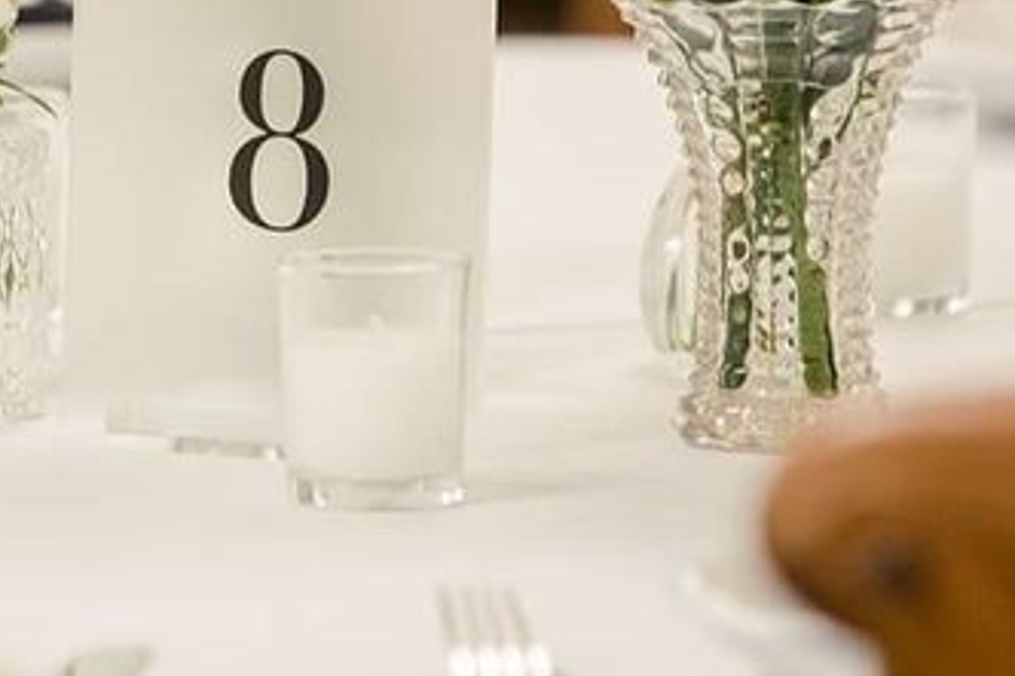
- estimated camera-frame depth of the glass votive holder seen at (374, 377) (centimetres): 154.0
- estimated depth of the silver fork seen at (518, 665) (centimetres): 139.6
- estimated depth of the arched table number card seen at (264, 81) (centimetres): 163.3
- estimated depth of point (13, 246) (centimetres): 164.5
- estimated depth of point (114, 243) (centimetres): 164.4
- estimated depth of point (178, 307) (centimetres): 163.3
